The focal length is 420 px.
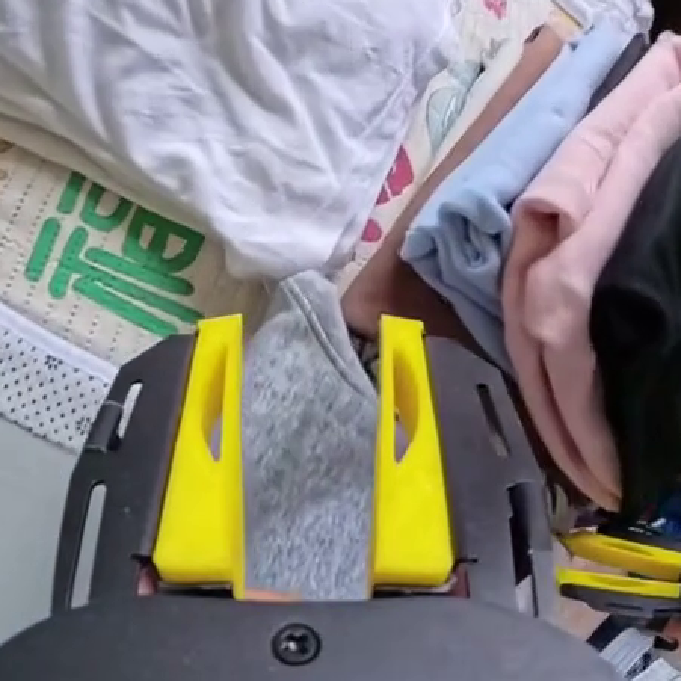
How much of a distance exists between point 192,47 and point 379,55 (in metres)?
0.097

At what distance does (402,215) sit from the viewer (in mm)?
215

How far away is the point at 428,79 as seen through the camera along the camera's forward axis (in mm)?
217

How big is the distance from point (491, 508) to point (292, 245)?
0.150m

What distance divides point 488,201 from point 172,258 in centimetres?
15.0

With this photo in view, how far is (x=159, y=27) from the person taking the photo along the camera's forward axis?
144mm

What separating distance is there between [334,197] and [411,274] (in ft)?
0.182

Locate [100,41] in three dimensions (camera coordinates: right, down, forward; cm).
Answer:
(-10.3, -12.9, 13.5)

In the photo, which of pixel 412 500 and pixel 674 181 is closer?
pixel 412 500

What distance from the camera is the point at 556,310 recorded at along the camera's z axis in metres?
0.164

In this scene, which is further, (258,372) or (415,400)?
(258,372)

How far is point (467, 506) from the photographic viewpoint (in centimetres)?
7.2

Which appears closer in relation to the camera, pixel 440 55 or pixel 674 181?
pixel 674 181

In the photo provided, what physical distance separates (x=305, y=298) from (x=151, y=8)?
152 mm

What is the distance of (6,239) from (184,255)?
0.092 metres

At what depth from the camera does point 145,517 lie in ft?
0.216

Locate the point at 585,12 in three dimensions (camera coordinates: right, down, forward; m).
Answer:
(0.287, -0.361, 0.342)

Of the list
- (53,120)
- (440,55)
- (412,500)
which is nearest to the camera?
(412,500)

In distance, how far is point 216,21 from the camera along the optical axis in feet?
0.500

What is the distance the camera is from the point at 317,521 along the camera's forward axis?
0.197 meters

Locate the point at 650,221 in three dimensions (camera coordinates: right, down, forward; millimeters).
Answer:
(129, -47, 145)

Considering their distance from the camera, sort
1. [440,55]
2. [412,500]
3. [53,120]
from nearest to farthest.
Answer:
[412,500]
[53,120]
[440,55]

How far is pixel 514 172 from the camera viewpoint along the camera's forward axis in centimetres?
17.1
